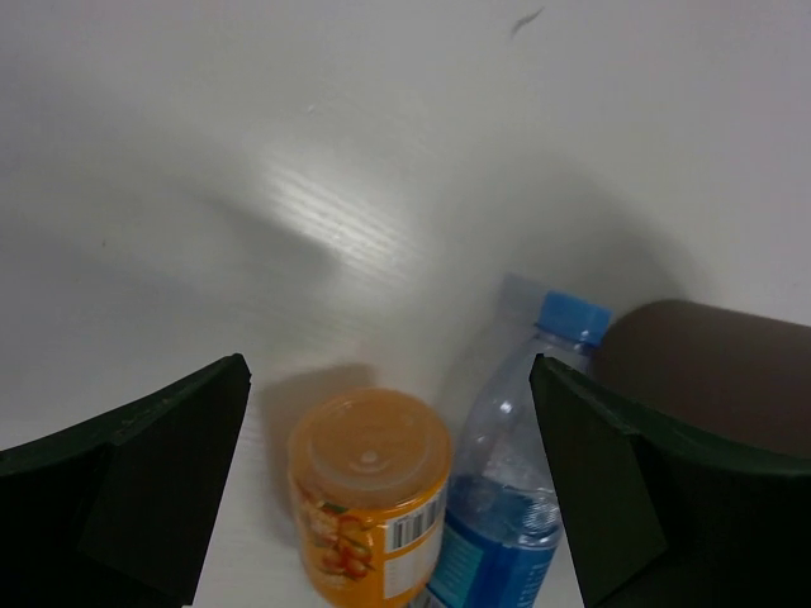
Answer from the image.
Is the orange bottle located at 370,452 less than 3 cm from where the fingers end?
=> no
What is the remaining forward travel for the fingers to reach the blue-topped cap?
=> approximately 6.0 cm
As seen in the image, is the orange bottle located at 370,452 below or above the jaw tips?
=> below
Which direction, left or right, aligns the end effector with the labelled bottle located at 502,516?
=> right
